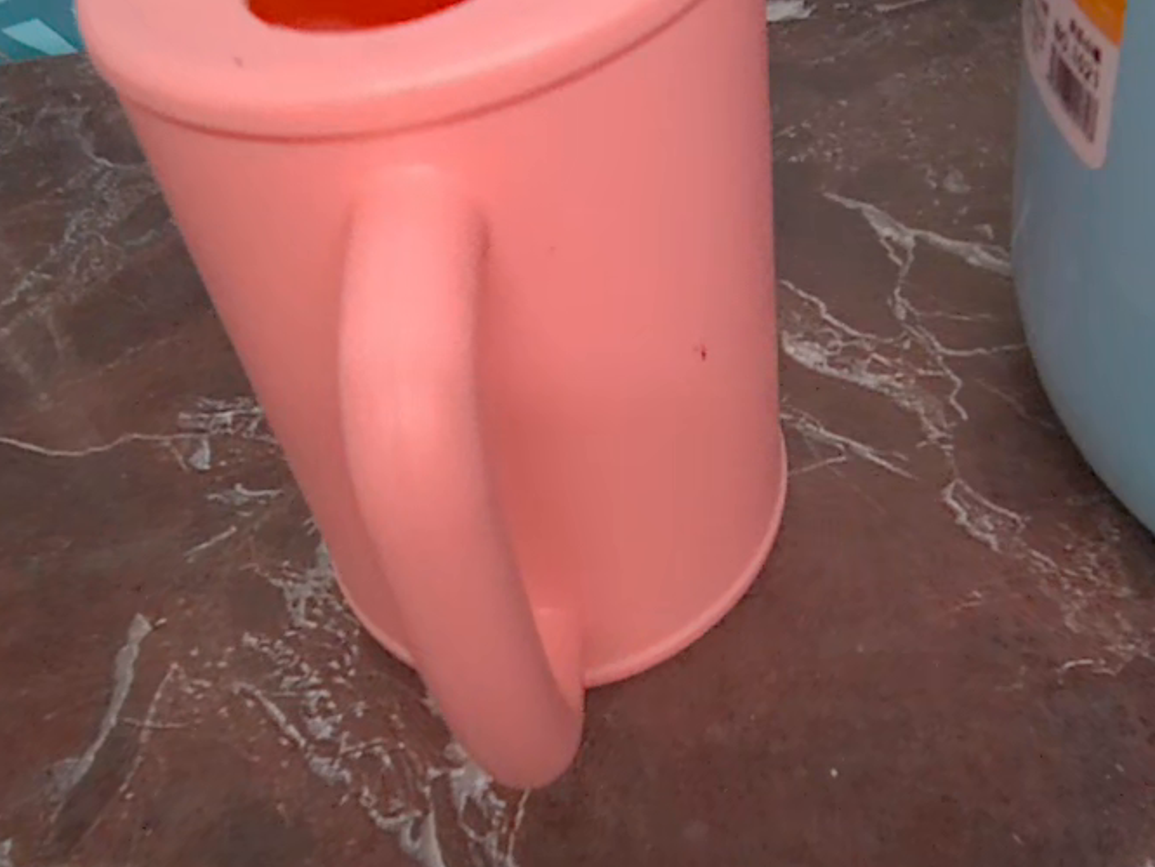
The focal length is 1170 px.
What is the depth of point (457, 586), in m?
0.130
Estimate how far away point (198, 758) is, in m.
0.218
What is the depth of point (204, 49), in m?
0.140
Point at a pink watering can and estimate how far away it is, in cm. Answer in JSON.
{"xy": [454, 124], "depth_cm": 13.2}
